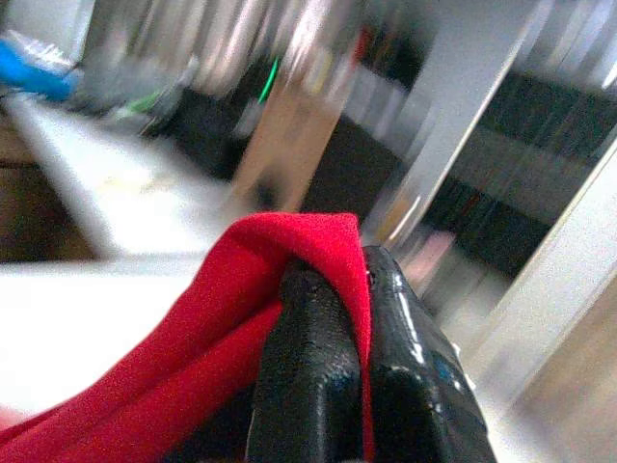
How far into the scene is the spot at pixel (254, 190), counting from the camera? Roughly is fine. 38 inches
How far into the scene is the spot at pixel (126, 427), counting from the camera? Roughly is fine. 3 inches
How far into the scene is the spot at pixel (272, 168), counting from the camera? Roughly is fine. 36 inches
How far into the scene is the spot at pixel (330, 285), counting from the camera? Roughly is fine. 3 inches
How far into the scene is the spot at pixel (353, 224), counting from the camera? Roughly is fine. 4 inches
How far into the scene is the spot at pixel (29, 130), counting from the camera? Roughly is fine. 35 inches
